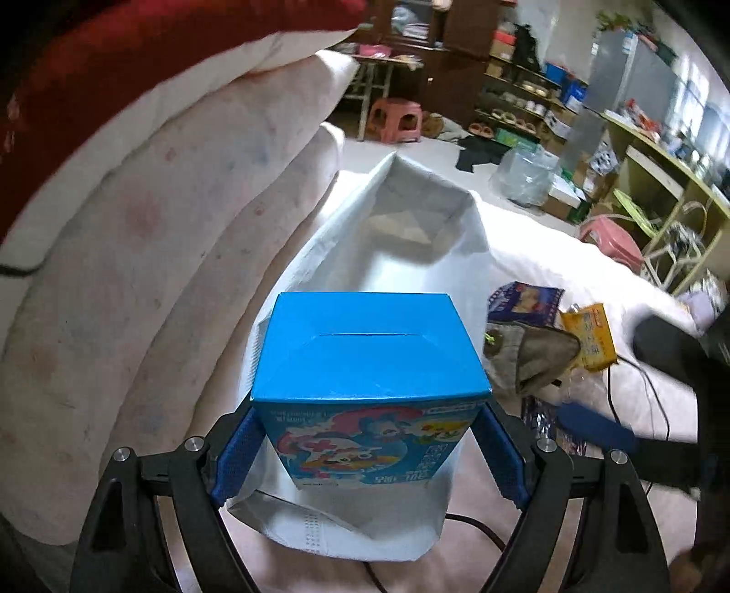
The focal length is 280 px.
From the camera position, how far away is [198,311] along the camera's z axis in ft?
0.641

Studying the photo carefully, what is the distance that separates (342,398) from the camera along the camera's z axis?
76 millimetres

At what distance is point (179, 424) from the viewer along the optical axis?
183 mm

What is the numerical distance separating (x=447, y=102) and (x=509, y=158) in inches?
32.75

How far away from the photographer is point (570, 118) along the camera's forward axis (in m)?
1.166

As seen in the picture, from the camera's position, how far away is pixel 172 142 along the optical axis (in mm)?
93

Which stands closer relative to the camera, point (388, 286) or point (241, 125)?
point (241, 125)

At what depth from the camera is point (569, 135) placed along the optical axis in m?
1.249

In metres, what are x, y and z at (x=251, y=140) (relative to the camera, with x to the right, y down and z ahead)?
(-0.078, -0.114, 0.150)

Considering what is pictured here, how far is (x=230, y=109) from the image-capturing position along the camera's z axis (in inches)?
4.72

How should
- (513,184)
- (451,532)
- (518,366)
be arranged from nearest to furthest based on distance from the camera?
(451,532) < (518,366) < (513,184)

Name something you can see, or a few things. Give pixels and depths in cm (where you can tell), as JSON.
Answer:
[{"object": "open white fabric bin", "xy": [411, 219], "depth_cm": 29.9}, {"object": "blue cartoon-printed box", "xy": [370, 365], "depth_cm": 8.4}, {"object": "black cable", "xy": [661, 408]}]

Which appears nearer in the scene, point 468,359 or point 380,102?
point 468,359

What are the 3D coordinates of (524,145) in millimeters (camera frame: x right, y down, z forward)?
(1122, -1208, 1545)

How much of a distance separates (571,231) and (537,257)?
107.9cm

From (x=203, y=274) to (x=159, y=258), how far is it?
0.257 ft

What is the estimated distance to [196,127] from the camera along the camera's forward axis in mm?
103

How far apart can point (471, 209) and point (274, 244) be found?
21.5 centimetres
